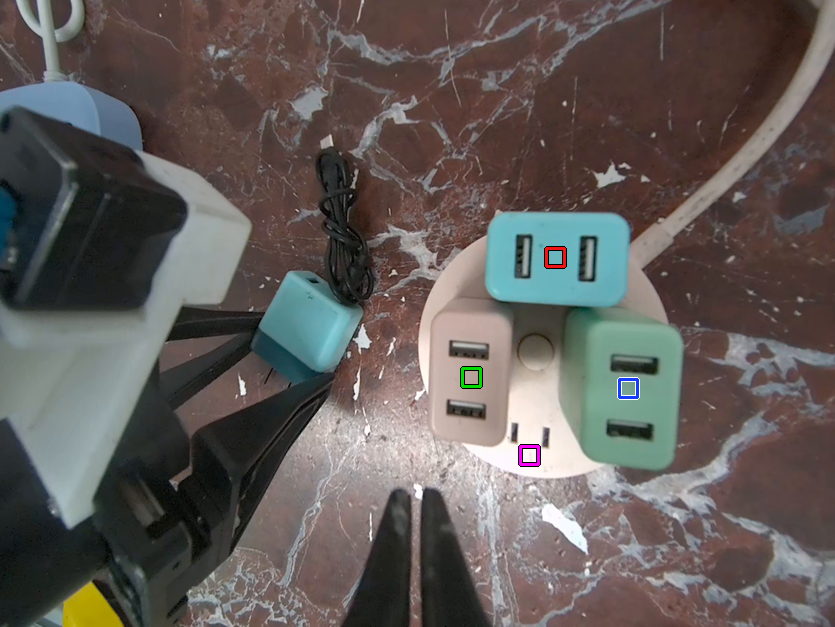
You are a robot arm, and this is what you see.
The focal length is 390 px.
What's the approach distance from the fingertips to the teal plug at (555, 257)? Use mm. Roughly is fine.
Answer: 44 mm
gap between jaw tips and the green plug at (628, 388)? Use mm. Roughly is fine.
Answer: 69 mm
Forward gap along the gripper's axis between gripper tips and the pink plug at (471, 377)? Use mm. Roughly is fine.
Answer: 36 mm
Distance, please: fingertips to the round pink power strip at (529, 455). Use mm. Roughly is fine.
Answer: 87 mm
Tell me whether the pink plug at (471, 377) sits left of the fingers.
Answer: no
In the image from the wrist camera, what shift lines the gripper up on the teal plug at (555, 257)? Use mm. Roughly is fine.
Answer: 42 mm to the right, 43 mm up
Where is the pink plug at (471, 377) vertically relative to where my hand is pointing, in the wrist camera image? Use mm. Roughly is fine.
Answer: 9 mm up
